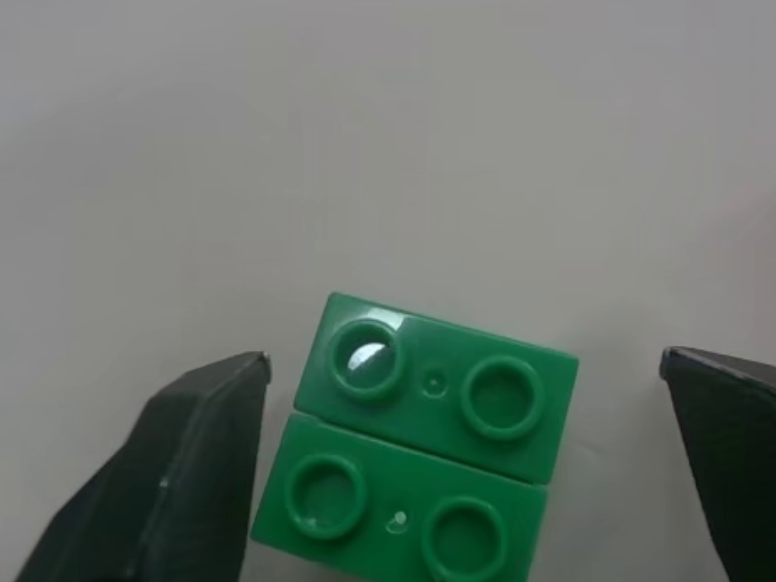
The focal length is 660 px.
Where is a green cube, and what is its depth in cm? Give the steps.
Location: (418, 522)
Edges: (272, 471), (531, 559)
Size in pixels = sqrt((531 - 272)^2 + (559 - 471)^2) = 274 px
True size ≈ 3.6 cm
Distance = focal length * true size / size in pixels = 660 * 3.6 / 274 = 8.7 cm
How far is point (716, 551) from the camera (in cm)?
8.4
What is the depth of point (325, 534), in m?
0.085
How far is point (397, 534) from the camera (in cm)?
8.6
